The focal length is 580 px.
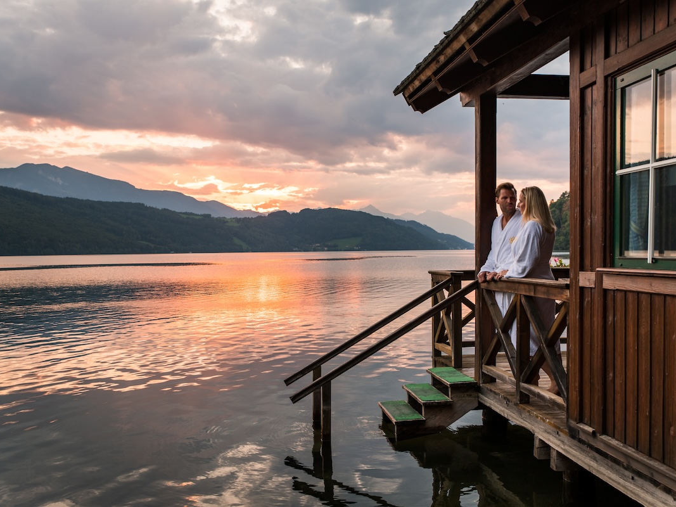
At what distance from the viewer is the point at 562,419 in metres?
5.18

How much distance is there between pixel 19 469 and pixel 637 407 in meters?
7.25

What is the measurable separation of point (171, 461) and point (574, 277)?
559 centimetres

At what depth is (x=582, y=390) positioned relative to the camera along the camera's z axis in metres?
4.76

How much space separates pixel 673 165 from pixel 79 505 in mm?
6467

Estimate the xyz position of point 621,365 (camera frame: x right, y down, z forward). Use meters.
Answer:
(2.10, 0.83, 4.22)

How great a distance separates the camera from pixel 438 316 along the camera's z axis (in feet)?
28.1

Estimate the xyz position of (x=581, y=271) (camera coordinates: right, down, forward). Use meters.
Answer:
(2.00, 0.15, 4.69)

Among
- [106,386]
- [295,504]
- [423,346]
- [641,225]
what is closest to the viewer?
[641,225]

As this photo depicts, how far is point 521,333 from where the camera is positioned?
19.2 ft

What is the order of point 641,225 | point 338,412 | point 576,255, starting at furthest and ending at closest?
point 338,412
point 576,255
point 641,225

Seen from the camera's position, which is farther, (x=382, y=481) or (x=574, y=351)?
(x=382, y=481)

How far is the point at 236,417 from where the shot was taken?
970 centimetres

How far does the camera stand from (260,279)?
55391 mm

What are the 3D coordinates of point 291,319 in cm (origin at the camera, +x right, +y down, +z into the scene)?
(-194, 275, 2403)

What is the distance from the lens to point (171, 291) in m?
40.5

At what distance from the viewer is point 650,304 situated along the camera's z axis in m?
3.85

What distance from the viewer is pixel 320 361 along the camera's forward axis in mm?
8367

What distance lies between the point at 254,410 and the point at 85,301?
26157 millimetres

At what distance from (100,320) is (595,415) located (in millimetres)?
23082

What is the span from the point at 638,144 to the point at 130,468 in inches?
267

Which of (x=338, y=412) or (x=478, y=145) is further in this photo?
(x=338, y=412)

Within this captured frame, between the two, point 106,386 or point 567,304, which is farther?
point 106,386
